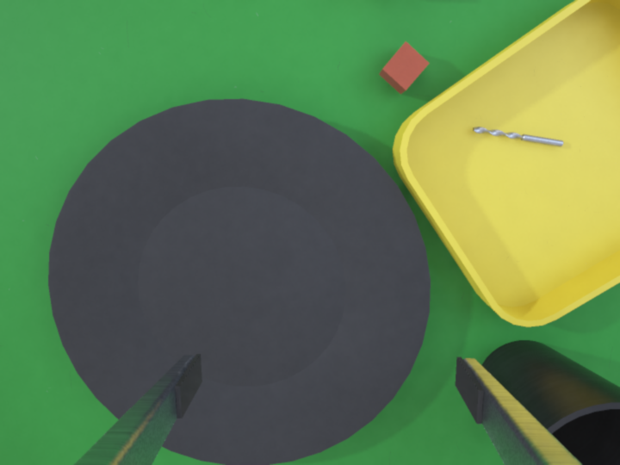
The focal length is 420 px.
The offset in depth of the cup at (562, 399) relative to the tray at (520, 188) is -5.2cm.
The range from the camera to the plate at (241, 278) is 25.7cm.
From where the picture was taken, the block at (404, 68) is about 22.0cm away.
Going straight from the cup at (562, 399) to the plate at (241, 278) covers 17.7cm.
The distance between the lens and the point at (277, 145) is 23.3cm.
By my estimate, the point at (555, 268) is 25.0cm from the camera.
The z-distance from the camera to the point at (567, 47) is 22.7cm.
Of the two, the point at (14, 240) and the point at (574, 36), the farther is the point at (14, 240).
